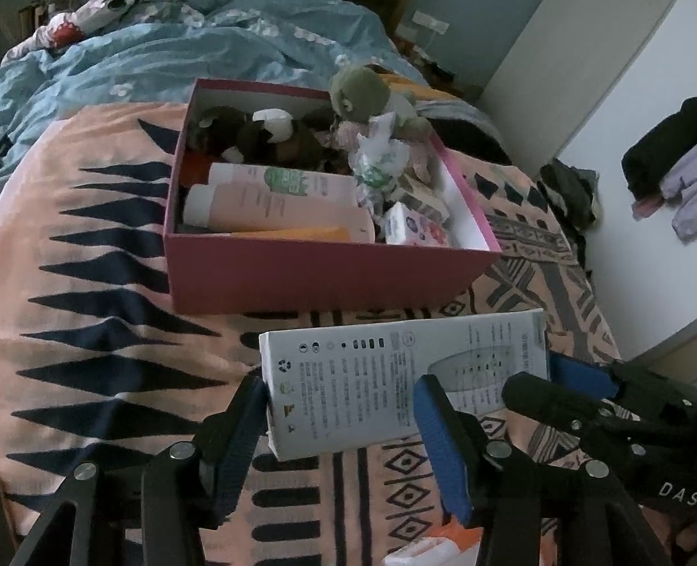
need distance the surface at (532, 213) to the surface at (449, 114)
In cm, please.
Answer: 36.0 cm
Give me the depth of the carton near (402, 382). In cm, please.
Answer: 12.6 cm
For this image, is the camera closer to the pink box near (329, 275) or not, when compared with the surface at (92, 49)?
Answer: yes
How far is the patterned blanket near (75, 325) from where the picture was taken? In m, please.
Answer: 0.226 m
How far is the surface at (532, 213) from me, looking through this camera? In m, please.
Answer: 0.590 m
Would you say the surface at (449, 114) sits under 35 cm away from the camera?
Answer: no
